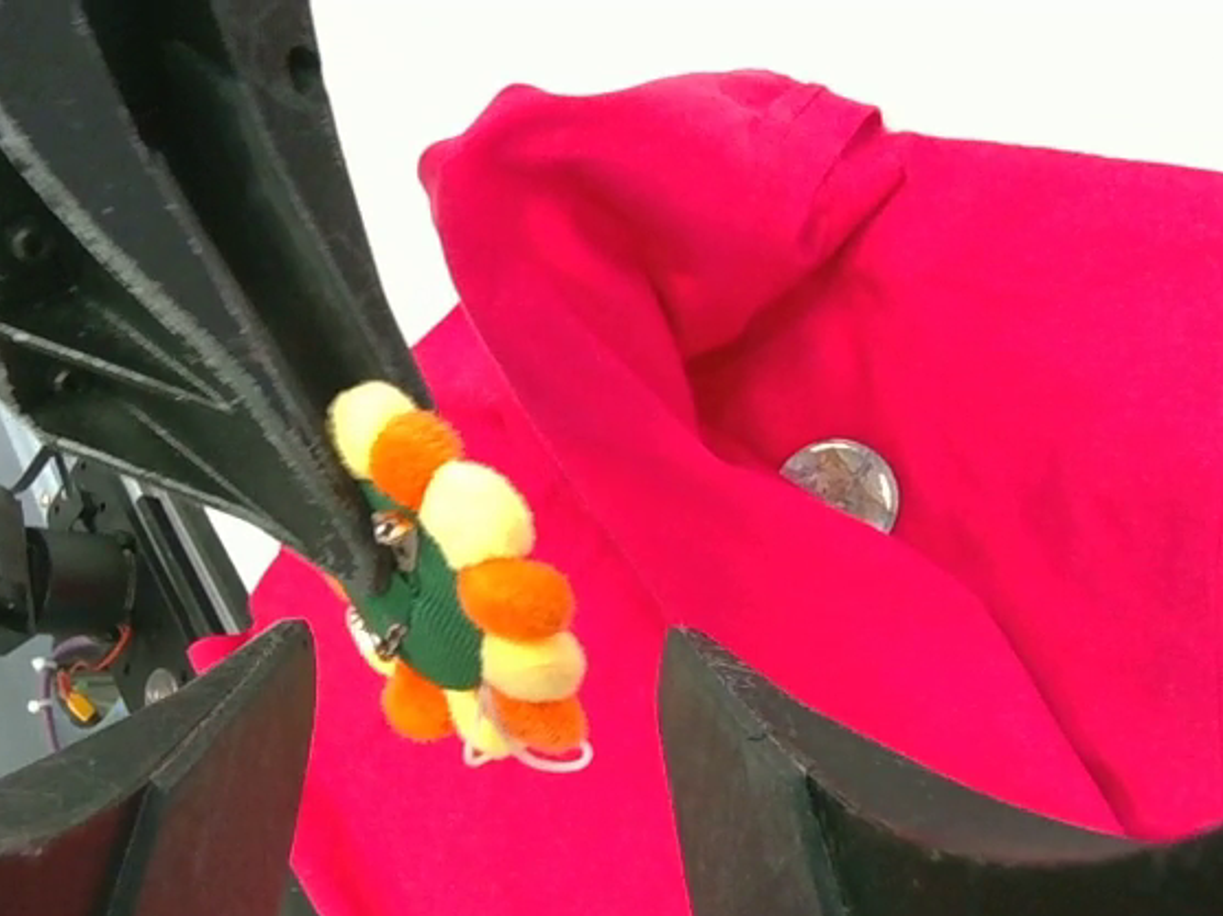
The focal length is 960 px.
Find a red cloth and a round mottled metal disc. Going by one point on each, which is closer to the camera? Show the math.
Red cloth: pixel (1120, 341), depth ≈ 28.8 cm
Round mottled metal disc: pixel (835, 471), depth ≈ 33.4 cm
Compare the depths: 28.8 < 33.4
Closer: red cloth
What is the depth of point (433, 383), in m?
0.446
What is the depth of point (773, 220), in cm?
31.4
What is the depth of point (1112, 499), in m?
0.285
